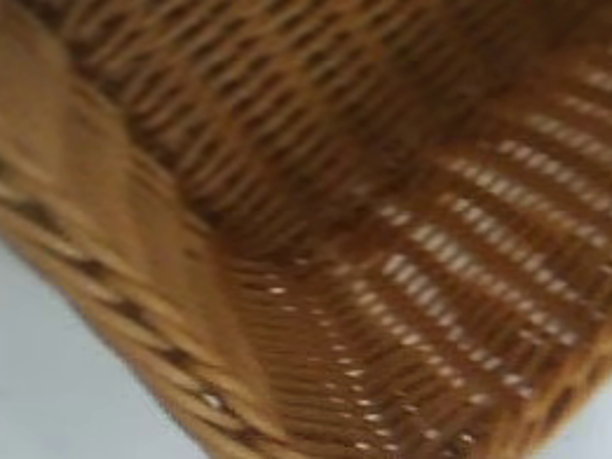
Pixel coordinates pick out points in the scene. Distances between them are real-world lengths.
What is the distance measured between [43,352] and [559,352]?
13.1cm

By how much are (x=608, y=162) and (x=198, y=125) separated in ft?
0.34

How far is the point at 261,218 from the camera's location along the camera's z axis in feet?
1.03

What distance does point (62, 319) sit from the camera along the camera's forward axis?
1.026 ft

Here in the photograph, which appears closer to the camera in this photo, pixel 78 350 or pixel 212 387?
pixel 212 387

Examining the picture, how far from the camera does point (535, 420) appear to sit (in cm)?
26.2

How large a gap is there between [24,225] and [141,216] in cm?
6.2

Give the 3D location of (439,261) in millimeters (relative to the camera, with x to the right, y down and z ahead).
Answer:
(34, 8, 309)

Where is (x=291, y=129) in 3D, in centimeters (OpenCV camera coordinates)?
(-0.3, -2.5, 31.2)

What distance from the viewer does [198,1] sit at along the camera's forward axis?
0.29 meters

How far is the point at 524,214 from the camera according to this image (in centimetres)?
30.6

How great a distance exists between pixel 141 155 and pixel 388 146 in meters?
0.07

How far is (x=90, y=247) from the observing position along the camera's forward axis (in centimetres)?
21.2

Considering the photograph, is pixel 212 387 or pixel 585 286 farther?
pixel 585 286

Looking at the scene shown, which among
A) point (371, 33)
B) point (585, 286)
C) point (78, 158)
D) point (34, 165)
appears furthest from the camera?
point (371, 33)

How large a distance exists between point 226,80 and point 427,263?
0.224 feet

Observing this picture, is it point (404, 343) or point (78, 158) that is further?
point (404, 343)

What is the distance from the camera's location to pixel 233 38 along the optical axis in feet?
0.99

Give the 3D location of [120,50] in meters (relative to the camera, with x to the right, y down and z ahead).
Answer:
(-0.043, -0.042, 0.290)

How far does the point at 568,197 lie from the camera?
0.30 meters

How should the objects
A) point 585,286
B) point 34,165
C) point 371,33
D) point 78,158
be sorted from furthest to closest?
point 371,33, point 585,286, point 78,158, point 34,165

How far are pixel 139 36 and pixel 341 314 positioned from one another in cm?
8.3

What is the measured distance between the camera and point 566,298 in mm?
280
